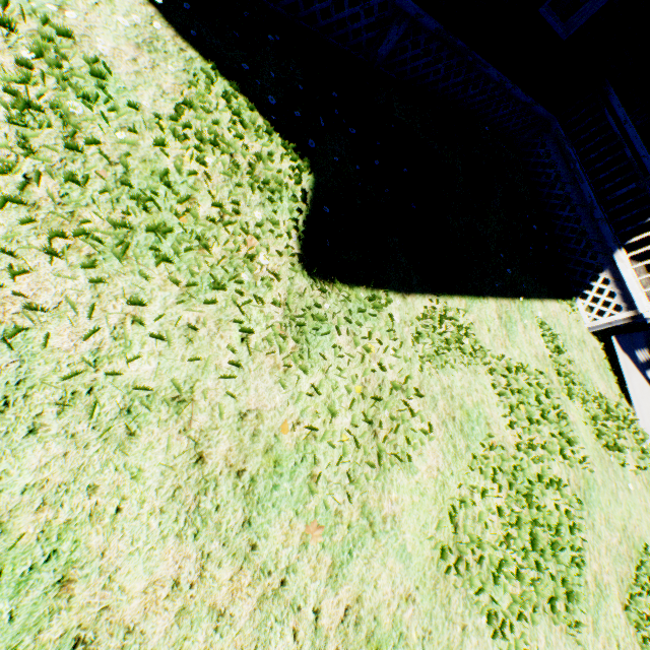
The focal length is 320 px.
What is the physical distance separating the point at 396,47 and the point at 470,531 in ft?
23.2

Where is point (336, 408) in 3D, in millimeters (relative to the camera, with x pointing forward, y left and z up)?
(2805, -101, -723)

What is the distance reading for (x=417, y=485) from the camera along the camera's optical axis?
3014 millimetres

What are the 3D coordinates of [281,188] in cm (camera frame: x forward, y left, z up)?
(331, 44, 139)

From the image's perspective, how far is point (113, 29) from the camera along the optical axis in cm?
282

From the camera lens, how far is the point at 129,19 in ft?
9.76

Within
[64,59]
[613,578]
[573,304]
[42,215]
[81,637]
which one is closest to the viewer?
[81,637]

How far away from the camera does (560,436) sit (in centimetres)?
445

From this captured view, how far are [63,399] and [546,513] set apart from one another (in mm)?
4776

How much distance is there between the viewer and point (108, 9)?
9.37 ft

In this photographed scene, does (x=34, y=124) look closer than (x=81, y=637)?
No

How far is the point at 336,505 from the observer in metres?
2.52

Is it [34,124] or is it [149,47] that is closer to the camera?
[34,124]

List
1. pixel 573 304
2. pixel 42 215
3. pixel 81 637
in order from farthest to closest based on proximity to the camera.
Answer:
pixel 573 304
pixel 42 215
pixel 81 637

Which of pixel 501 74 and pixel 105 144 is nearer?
pixel 105 144

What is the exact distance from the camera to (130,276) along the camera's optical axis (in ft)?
7.36

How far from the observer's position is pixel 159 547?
1875mm

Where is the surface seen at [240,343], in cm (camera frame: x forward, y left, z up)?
(253, 66, -15)

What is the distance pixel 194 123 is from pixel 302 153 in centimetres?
126

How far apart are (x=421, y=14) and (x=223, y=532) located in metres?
6.96

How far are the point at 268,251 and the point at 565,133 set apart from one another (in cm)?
849

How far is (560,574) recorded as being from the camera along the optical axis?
367 centimetres

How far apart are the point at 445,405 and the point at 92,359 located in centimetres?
338
